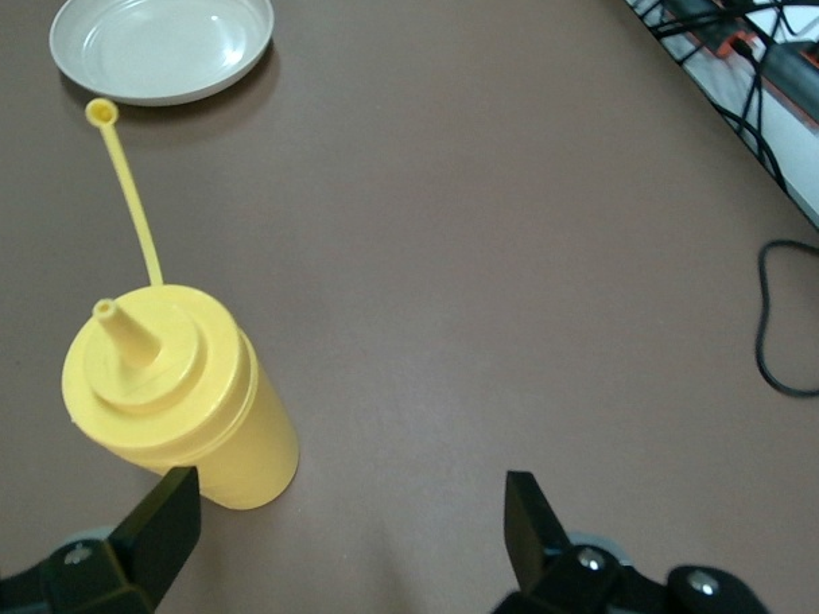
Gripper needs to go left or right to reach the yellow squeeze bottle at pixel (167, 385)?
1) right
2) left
2
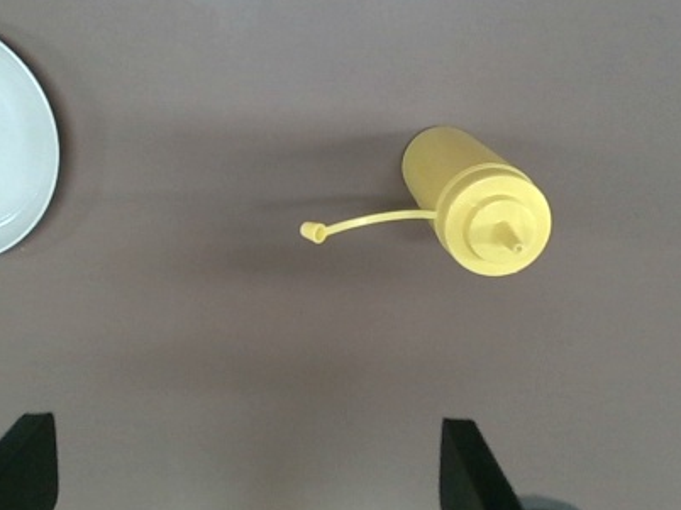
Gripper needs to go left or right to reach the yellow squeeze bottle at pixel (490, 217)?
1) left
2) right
2
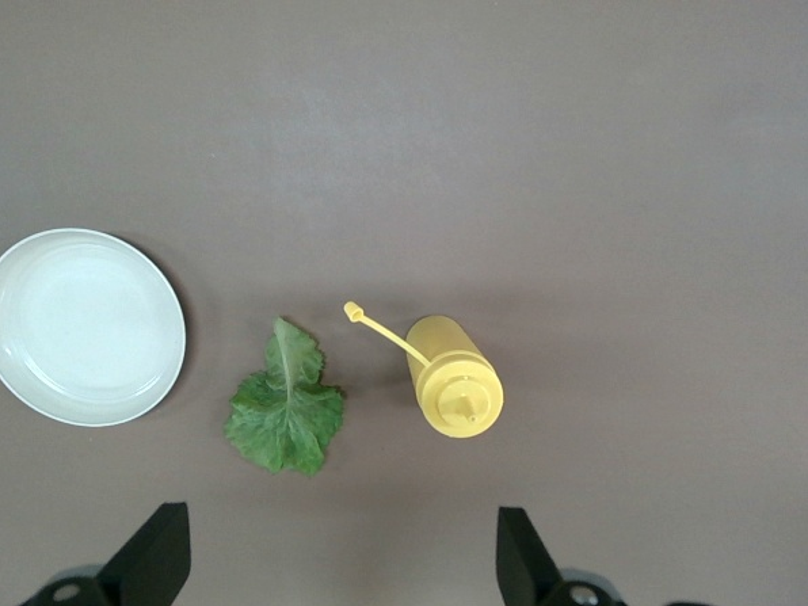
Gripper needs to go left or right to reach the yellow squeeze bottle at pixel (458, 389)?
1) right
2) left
1
